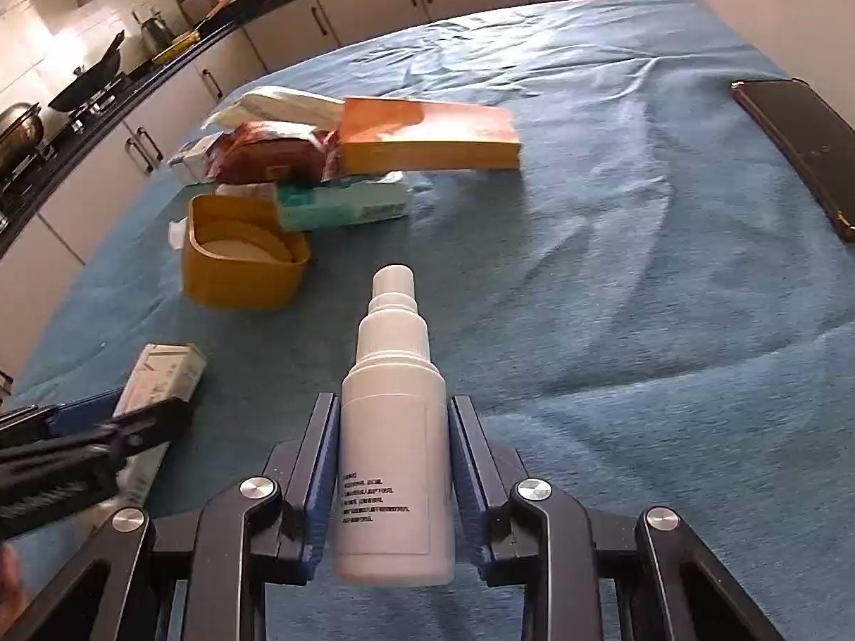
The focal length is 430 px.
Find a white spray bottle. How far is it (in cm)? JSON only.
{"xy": [395, 473], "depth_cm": 9.3}
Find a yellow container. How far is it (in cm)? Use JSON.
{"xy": [239, 260], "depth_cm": 19.6}
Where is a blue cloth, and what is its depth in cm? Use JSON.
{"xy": [649, 310], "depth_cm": 15.2}
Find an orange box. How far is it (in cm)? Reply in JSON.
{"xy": [383, 136], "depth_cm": 22.1}
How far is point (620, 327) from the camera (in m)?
0.15
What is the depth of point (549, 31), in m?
0.37
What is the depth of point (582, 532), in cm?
6.4
